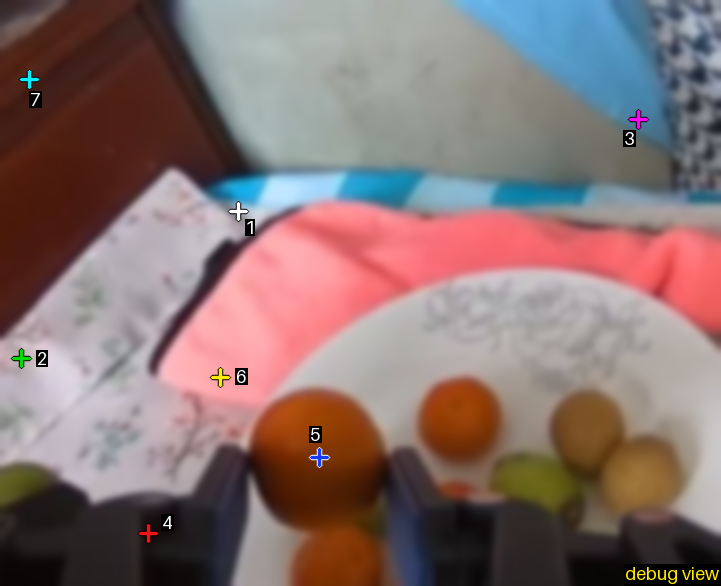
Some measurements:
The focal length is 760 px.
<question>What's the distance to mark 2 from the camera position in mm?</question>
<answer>419</answer>
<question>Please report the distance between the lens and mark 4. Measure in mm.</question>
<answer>92</answer>
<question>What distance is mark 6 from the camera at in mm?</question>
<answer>367</answer>
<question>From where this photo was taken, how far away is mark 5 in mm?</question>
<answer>134</answer>
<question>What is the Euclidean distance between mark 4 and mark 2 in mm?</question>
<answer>370</answer>
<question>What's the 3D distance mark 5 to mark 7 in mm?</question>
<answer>369</answer>
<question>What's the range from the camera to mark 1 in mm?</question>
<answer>506</answer>
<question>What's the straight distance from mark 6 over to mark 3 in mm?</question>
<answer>252</answer>
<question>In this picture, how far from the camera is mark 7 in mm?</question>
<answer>411</answer>
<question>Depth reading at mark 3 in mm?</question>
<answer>377</answer>
